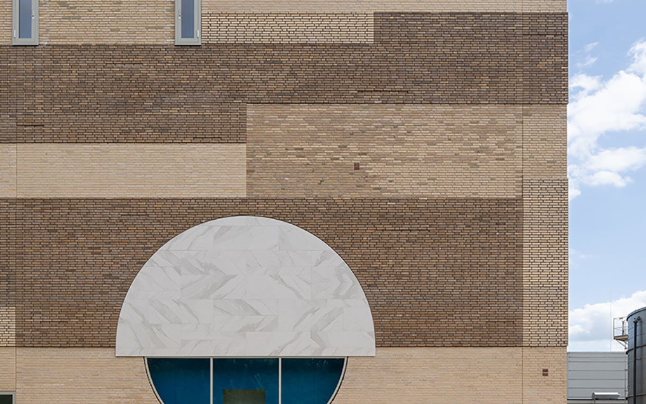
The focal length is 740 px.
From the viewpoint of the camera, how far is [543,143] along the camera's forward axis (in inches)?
700

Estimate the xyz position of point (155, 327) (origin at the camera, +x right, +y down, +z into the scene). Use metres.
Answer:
(-3.80, 2.85, 16.62)

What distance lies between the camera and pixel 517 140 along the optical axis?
58.1ft

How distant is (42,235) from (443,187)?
932 cm

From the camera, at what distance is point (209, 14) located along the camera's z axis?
56.8 feet

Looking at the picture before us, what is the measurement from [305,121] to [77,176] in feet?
17.8

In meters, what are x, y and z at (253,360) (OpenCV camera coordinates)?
(-1.58, 3.59, 16.80)

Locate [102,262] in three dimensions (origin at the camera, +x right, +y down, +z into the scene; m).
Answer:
(-5.04, 1.38, 16.67)

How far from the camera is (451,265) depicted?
17.4 metres

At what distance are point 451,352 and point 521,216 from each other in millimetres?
3547

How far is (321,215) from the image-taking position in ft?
56.3

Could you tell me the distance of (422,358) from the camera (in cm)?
1707

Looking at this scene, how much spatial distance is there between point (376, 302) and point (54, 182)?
7910mm

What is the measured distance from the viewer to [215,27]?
1729 centimetres

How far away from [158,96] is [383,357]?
312 inches

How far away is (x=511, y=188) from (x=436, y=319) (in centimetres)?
350

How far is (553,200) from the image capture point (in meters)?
17.7

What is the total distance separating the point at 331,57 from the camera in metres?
17.5
